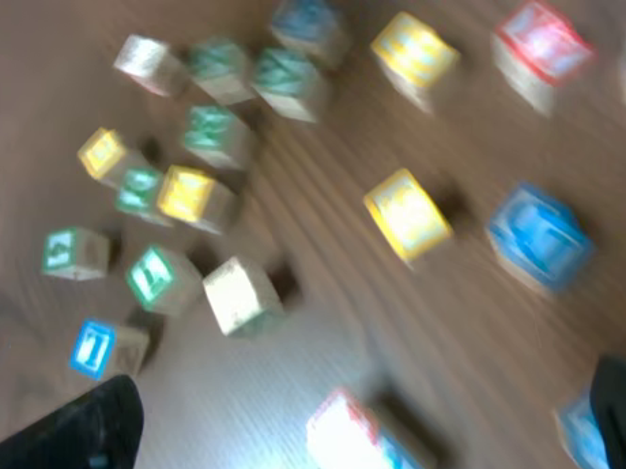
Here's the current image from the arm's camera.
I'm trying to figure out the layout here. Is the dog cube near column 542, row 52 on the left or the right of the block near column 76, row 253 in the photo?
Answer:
right
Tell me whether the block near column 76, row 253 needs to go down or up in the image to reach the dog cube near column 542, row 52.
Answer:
up
